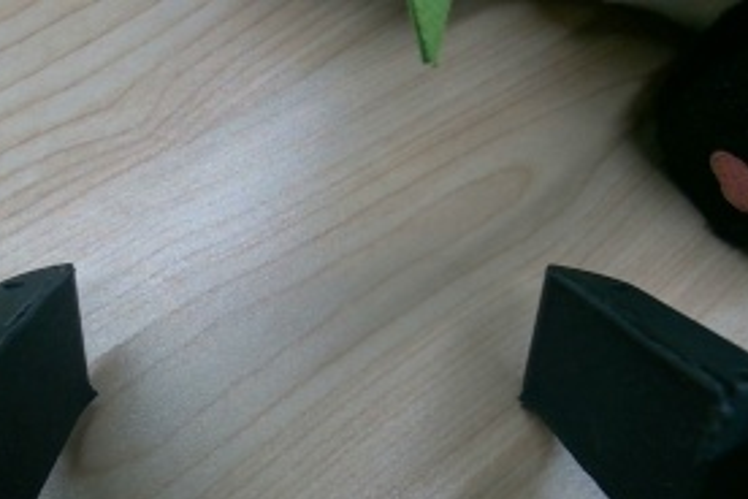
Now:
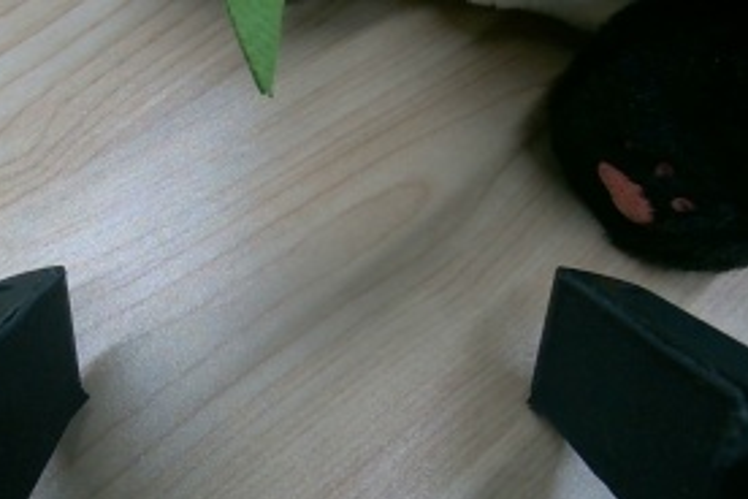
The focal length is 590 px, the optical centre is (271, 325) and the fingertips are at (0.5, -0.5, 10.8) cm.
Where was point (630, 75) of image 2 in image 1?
out of view
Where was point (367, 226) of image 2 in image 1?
[473, 206]
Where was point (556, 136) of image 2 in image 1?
[664, 126]
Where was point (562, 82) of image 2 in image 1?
[672, 74]
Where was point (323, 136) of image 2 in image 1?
[427, 120]
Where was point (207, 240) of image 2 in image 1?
[316, 213]
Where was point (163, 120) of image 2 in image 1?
[272, 98]
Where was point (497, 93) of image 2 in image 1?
[595, 85]
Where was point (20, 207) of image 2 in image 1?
[136, 174]
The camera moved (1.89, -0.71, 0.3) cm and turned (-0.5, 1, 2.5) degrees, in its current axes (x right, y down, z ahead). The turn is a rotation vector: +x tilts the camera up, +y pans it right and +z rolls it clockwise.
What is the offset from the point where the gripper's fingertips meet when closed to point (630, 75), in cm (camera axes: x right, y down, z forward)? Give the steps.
Match in image 1: out of view, so can't triangulate
Estimated depth ≈ 9.5 cm
Right of the camera = (x − centre x) × depth / focal length = (630 − 271) × 9.5 / 590 = 5.8 cm
Down from the camera = (y − centre y) × depth / focal length = (75 − 325) × 9.5 / 590 = -4.0 cm
From the fingertips = (right, down, depth) − fingertips = (5.8, -4.0, 9.5) − (0.5, -0.5, 10.8) = (5.3, -3.5, -1.3) cm
Between the fingers? no
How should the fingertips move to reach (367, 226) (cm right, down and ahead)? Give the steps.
Match in image 1: (473, 206)
Lens distortion: small
With the camera's turn undone = (473, 206) rotated by (0.5, -1, -2.5) degrees = (456, 193)
Disparity in x = 456 − 367 = 89 px
Pixels from centre = 456 − 271 = 185 px
Depth = (focal length × move right − pixels from centre × move ahead) / disparity = (590 × 1.89 − 185 × 0.3) / 89 = (1115.1 − 55.5) / 89 = 1059.6 / 89 = 11.9 cm
Right of the camera = (x − centre x) × depth / focal length = (367 − 271) × 11.9 / 590 = 1.9 cm
Down from the camera = (y − centre y) × depth / focal length = (226 − 325) × 11.9 / 590 = -2.0 cm
From the fingertips = (right, down, depth) − fingertips = (1.9, -2.0, 11.9) − (0.5, -0.5, 10.8) = (1.4, -1.5, 1.1) cm
Between the fingers? no
